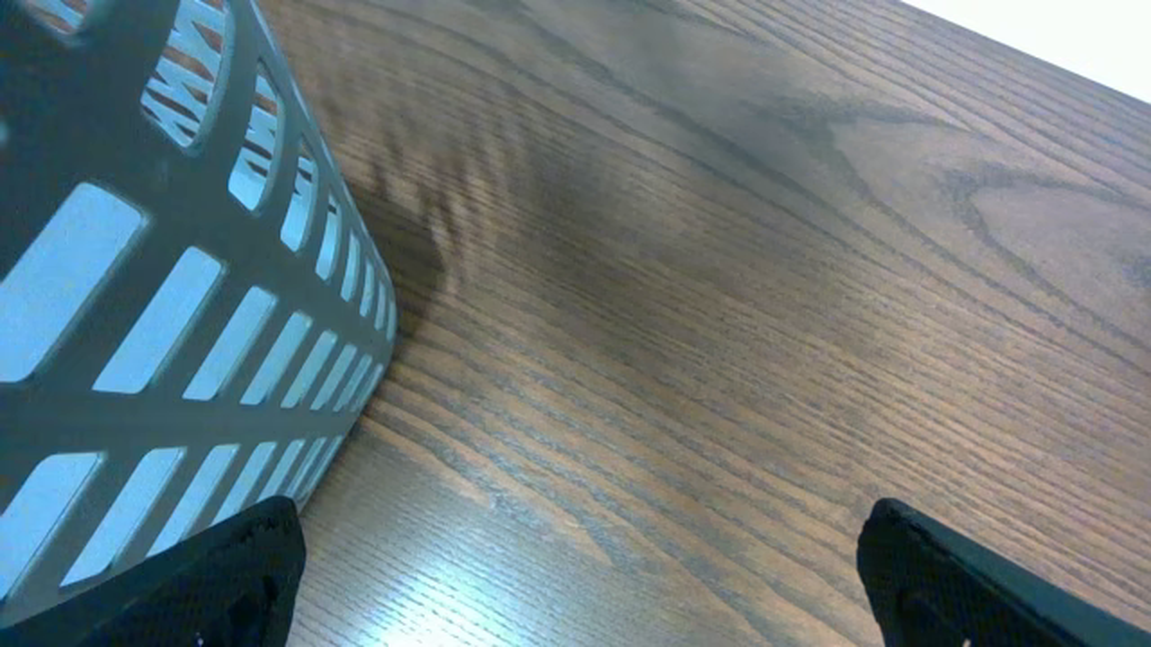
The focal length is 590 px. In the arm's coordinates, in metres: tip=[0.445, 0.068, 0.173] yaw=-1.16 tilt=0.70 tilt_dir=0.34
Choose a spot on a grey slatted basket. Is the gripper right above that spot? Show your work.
Grey slatted basket: pixel (198, 295)
Where the gripper would land: (554, 493)
Offset right in the picture ≈ -0.064 m
Offset up in the picture ≈ 0.038 m
Picture right, in the arm's axes = (cos(yaw), sin(yaw)) = (cos(-1.16), sin(-1.16)) = (0.399, -0.917)
Picture up, in the arm's axes = (-sin(yaw), cos(yaw)) = (0.917, 0.399)
Move = offset right · picture right + offset up · picture up = -0.064 · (0.399, -0.917) + 0.038 · (0.917, 0.399) = (0.009, 0.074) m
Goal = tip + move = (0.445, 0.068) + (0.009, 0.074) = (0.454, 0.142) m
Distance to move = √(0.009² + 0.074²) = 0.075 m
Lined up (within 0.02 m)? 0.075 ≥ 0.02, so no
